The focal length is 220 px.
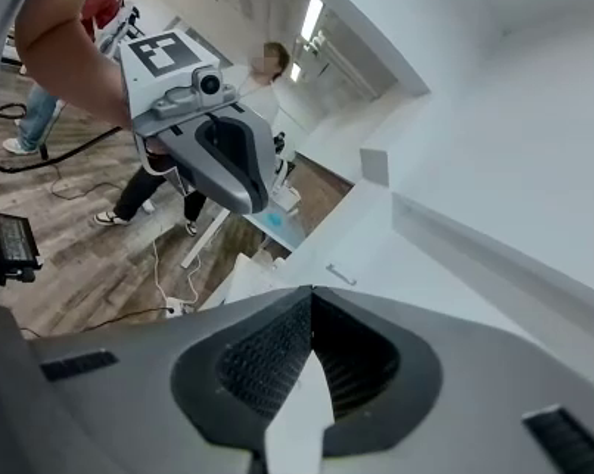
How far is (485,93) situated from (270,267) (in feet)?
4.65

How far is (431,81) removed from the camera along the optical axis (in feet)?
3.07

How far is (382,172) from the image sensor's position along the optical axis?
1150 mm

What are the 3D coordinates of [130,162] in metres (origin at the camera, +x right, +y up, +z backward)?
(-1.809, 0.709, -2.016)

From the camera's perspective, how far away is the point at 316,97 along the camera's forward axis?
487.6 centimetres

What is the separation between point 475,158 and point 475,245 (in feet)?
1.20

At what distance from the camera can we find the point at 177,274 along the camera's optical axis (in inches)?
63.73

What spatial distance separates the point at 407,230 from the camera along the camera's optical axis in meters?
1.10

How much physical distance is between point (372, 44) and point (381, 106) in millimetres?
1512

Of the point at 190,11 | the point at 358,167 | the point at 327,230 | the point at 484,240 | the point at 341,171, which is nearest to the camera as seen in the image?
the point at 484,240

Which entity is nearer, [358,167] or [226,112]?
[226,112]

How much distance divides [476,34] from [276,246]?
2.88 meters

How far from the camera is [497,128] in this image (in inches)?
26.50

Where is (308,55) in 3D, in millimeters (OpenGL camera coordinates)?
(160, 2965, -2887)

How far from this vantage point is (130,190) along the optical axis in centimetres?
141.3

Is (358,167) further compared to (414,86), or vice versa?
(358,167)

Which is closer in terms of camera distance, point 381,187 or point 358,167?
point 381,187

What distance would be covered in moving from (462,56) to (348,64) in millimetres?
1900

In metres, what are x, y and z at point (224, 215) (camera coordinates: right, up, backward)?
(-0.522, 0.143, -1.582)

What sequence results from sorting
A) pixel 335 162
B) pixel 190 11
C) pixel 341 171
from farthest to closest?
pixel 190 11 → pixel 335 162 → pixel 341 171

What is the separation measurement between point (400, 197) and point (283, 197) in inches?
53.11

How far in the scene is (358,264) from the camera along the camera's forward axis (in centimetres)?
124.7

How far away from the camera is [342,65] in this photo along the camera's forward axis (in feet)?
7.98
